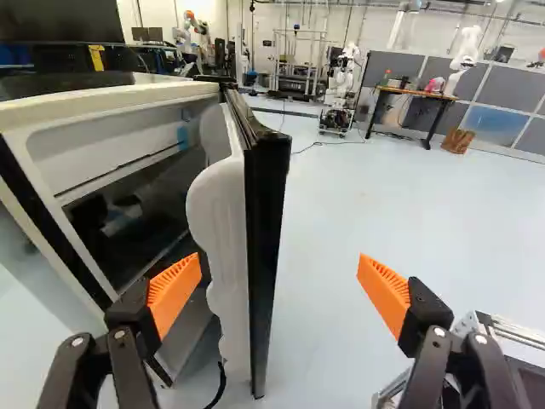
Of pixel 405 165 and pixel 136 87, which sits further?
pixel 405 165

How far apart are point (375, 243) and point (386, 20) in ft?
25.679

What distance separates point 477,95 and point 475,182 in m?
1.785

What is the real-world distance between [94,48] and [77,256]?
4.513 meters

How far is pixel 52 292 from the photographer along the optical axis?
0.398m

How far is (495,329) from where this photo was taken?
0.309m

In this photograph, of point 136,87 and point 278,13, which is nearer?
point 136,87

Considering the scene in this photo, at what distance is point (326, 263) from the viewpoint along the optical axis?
3.660 feet

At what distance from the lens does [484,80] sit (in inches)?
112.89

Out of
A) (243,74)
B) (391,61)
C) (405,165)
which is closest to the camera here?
(405,165)

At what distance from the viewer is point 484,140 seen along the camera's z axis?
126.59 inches

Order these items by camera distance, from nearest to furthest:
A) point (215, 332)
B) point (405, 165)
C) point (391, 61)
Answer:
point (215, 332) → point (405, 165) → point (391, 61)

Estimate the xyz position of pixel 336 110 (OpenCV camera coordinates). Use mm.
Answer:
(855, -1571, 3125)

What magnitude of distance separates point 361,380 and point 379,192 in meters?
1.546

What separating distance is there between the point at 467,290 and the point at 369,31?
8045 mm

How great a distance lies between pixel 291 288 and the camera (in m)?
0.966

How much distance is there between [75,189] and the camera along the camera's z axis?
336mm

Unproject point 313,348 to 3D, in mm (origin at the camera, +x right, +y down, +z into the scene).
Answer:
(122, 511, 759)

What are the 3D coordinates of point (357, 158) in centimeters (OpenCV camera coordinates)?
(95.9, -68.7, 256.7)

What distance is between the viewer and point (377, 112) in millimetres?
3603

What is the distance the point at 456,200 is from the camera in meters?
1.880

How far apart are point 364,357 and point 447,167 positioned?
9.200ft
